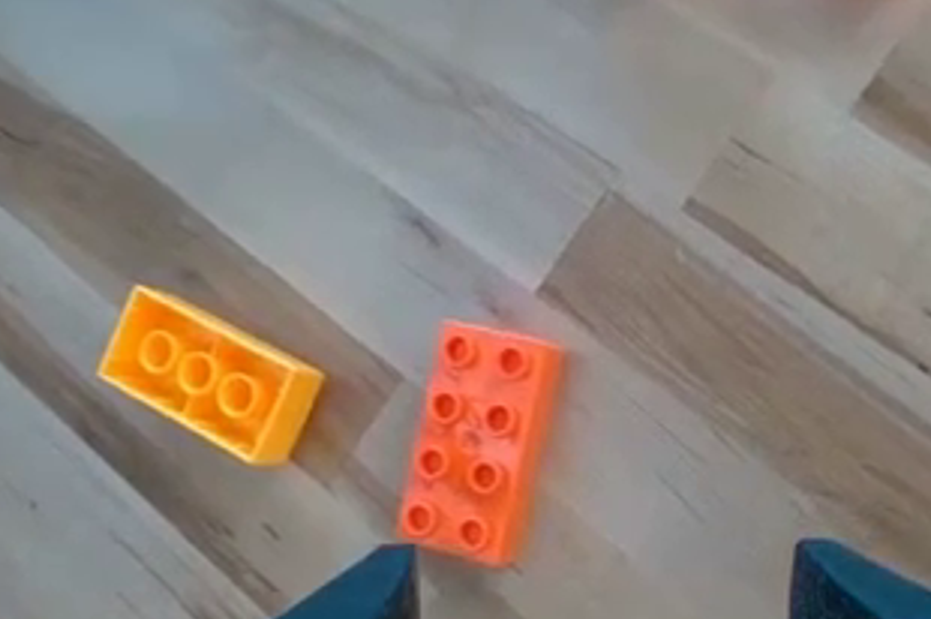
[request] I want to know how far the orange block located at 187,362 is from the camera.
[A] 12 in
[B] 24 in
[reply] [A] 12 in
